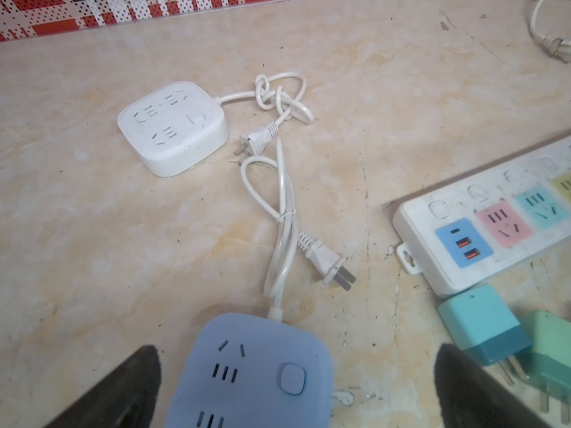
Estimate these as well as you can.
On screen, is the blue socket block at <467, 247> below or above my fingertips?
above

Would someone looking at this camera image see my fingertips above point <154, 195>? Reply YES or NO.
NO

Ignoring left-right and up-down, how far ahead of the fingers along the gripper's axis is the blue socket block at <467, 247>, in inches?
4.9 in

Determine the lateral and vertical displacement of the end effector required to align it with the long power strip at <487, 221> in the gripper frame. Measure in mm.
right: 162 mm, then down: 33 mm

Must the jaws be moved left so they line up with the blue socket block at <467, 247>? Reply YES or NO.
NO

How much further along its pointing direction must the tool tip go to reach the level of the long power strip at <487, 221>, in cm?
14.3 cm

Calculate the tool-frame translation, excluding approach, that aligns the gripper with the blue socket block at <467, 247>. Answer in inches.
right: 5.5 in, then down: 1.8 in

